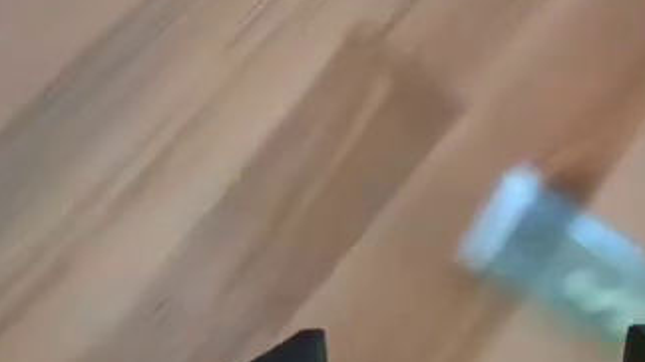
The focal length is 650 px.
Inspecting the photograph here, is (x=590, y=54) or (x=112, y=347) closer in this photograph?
(x=112, y=347)

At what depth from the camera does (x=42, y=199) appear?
17.1 cm

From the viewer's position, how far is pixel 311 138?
0.589 ft

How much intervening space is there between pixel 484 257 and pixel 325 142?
53 millimetres

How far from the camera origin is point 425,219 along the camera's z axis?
0.565 ft

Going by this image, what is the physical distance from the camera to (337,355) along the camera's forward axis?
159mm

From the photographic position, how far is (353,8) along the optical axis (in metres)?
0.194

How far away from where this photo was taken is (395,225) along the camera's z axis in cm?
17.2

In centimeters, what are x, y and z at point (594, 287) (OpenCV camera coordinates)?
(7.5, 2.9, 16.7)

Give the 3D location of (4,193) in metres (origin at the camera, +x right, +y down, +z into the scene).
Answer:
(-0.077, 0.004, 0.172)

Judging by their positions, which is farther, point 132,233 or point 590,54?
point 590,54

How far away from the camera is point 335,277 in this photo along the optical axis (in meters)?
0.166

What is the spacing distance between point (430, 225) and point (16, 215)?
0.103m

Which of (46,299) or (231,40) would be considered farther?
(231,40)

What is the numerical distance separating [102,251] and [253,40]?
70 mm

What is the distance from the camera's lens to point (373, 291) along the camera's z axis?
0.165 m

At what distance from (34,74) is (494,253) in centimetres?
13.0

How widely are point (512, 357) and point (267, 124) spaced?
0.090 meters

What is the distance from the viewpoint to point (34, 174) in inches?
6.83

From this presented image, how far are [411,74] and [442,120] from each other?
1.6cm

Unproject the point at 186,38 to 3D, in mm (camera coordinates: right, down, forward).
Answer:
(-36, -38, 189)
